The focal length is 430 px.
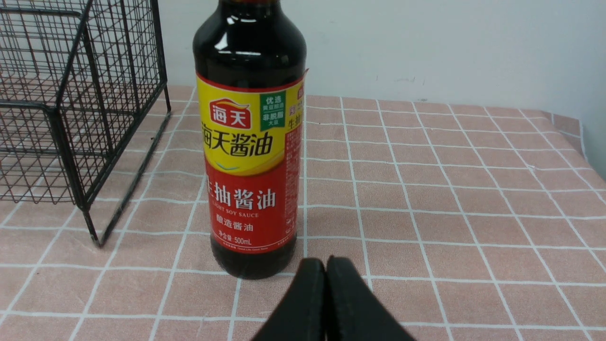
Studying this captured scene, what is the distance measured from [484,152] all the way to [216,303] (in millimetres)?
337

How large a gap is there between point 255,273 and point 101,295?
10.1 cm

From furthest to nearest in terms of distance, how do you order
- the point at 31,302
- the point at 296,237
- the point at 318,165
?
the point at 318,165, the point at 296,237, the point at 31,302

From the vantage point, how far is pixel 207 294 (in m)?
0.29

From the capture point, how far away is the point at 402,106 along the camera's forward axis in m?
0.55

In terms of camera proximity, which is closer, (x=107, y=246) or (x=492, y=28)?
(x=107, y=246)

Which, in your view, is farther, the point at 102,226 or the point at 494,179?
the point at 494,179

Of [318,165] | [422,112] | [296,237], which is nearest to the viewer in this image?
[296,237]

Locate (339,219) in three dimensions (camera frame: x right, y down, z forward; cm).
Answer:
(3.1, 3.8, 36.3)

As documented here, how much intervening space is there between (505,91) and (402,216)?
0.986ft

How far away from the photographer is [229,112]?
0.705 ft

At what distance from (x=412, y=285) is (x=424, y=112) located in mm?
292

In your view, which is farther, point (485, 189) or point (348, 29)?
point (348, 29)

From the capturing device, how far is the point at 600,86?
56.2cm

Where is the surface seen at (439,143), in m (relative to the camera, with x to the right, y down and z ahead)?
(0.154, -0.036, 0.483)

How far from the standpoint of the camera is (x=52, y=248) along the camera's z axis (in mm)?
312

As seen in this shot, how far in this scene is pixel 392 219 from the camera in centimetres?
37.0

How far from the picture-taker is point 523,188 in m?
0.42

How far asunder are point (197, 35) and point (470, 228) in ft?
0.90

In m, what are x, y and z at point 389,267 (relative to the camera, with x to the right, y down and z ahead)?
(0.065, 0.070, 0.323)

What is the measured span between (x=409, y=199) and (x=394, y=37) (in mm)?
231

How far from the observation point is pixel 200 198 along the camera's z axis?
1.218 feet

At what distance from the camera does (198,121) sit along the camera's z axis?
1.579 ft
